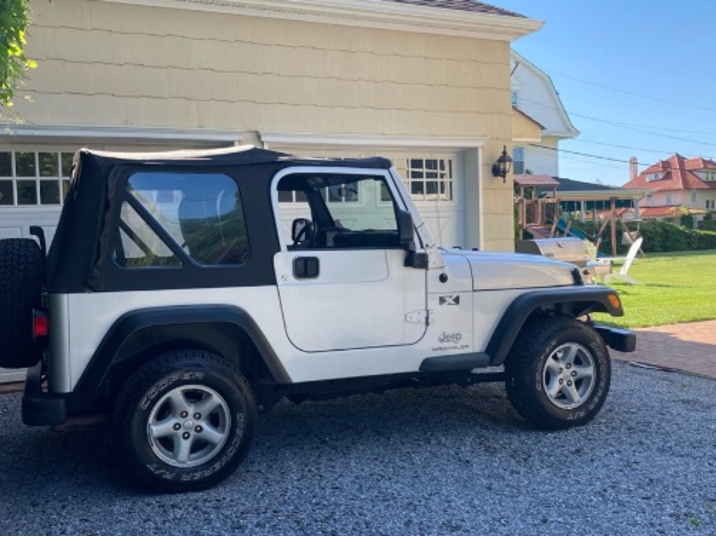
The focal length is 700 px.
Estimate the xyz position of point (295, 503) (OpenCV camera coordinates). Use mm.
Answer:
(-353, 1338, 3987)

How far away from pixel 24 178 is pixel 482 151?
5.35 m

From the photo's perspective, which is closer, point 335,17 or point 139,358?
point 139,358

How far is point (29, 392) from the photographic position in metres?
4.13

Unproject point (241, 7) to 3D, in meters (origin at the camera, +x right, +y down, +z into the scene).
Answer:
(-1.26, -2.82, 7.62)

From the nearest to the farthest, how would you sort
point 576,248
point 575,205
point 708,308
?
point 708,308 → point 576,248 → point 575,205

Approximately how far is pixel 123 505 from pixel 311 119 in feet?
16.8

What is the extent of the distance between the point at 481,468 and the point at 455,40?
594 centimetres

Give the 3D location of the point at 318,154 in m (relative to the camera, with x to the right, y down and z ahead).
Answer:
(-0.46, -1.32, 8.17)

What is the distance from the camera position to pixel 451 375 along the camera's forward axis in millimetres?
5089

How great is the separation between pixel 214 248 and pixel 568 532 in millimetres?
2537

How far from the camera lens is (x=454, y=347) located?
494 cm

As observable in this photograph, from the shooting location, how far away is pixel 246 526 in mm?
3691

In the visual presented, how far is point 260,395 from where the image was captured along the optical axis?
4.66 metres

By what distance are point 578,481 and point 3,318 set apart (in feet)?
11.8

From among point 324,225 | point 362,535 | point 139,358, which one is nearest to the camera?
point 362,535

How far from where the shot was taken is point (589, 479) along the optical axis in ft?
14.1

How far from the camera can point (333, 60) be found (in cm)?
813

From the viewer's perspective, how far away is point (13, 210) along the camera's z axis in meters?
6.90

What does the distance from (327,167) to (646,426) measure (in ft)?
10.2

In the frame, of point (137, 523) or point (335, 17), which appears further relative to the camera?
point (335, 17)

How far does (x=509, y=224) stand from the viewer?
918 centimetres

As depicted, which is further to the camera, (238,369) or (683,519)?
(238,369)
